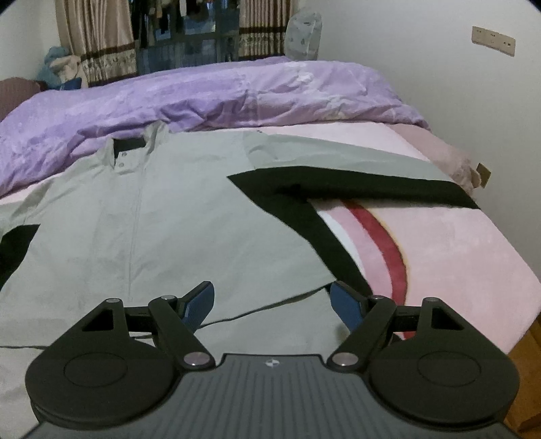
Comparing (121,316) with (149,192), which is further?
(149,192)

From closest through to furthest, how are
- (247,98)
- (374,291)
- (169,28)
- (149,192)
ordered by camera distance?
(374,291) → (149,192) → (247,98) → (169,28)

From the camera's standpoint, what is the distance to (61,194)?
342mm

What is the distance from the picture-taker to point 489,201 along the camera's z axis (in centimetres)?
85.3

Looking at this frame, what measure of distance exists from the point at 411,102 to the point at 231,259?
1.47 meters

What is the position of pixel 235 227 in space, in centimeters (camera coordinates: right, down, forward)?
(-4.6, 0.4, 29.9)

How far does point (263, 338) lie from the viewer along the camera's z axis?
19.6 centimetres

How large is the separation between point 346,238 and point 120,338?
0.28 m

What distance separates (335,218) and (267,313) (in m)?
0.17

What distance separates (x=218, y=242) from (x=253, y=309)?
9.6 centimetres

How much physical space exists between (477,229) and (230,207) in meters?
0.40

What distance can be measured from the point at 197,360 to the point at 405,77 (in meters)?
1.65

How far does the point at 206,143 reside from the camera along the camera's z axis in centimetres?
45.7

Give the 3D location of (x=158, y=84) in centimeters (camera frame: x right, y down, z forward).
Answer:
(-37.0, -44.6, 65.8)

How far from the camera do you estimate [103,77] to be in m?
1.60

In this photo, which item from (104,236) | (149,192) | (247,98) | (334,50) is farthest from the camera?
(334,50)

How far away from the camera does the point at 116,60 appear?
159.0cm

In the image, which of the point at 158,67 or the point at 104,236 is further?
the point at 158,67

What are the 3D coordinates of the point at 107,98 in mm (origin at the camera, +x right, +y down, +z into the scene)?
(-572, -432, 646)

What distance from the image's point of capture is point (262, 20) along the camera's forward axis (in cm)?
188.0

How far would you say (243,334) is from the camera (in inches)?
7.79

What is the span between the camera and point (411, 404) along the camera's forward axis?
36 millimetres
